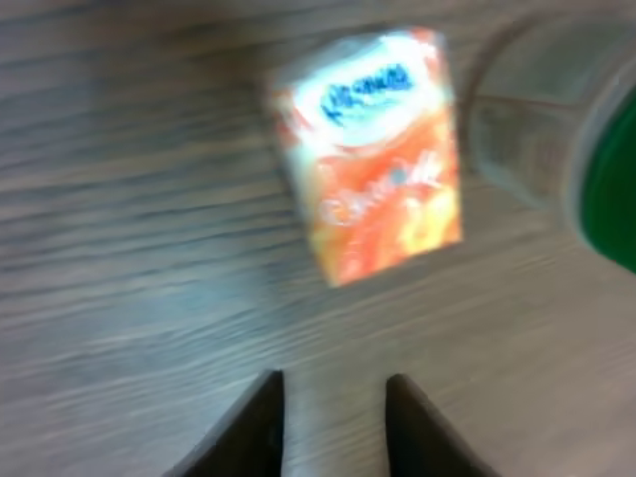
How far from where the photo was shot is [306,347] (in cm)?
19.8

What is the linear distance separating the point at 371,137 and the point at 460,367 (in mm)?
169

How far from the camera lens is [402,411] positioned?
0.242 feet

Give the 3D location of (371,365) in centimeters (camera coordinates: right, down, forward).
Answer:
(2.7, 6.4, 21.6)

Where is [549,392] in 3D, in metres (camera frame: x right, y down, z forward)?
(0.156, 0.104, 0.280)

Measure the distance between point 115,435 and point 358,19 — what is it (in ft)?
0.638

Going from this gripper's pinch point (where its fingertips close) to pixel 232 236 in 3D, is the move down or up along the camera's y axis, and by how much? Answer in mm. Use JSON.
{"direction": "up", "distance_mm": 35}

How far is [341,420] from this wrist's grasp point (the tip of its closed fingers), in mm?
151

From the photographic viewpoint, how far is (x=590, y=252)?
22.1 cm

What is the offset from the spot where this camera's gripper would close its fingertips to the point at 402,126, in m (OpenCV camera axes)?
(0.019, -0.066, 0.025)

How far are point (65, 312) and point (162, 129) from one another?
7.6cm

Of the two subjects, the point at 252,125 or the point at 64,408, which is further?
the point at 64,408

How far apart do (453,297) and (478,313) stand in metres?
0.022

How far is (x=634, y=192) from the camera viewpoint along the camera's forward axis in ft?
0.314

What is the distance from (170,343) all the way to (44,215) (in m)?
0.068

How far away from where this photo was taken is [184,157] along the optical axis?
141 millimetres

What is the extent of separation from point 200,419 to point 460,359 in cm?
13.8

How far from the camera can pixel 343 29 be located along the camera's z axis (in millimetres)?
135

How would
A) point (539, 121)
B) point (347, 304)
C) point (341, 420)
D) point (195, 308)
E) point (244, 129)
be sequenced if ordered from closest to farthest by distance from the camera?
1. point (539, 121)
2. point (244, 129)
3. point (195, 308)
4. point (347, 304)
5. point (341, 420)

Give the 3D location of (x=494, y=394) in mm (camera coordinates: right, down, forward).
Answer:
(110, 97, 261)

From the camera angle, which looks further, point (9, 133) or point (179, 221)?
point (179, 221)

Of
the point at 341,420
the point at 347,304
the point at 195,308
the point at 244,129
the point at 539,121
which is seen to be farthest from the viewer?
the point at 341,420

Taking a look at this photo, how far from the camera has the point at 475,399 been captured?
0.847ft

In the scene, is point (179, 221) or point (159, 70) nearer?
point (159, 70)

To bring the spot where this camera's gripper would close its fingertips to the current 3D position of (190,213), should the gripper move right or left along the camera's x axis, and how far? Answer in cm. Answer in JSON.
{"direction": "left", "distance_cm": 4.9}

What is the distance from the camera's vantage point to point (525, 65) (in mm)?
132

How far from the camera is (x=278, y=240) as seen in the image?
166 mm
